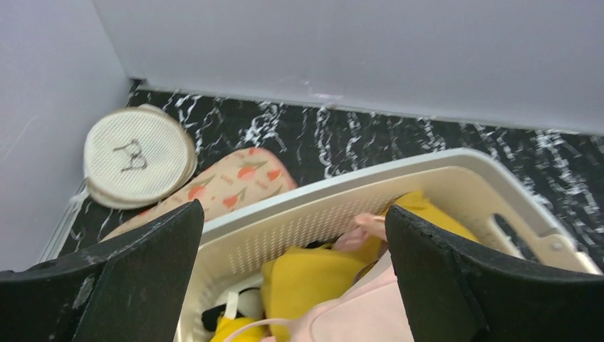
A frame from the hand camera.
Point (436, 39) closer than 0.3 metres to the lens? no
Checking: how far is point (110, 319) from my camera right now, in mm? 78 millimetres
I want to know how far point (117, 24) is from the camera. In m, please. 0.53 metres
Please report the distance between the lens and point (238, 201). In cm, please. 47 centimetres
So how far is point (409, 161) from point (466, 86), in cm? 38 centimetres
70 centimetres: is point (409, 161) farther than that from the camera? no
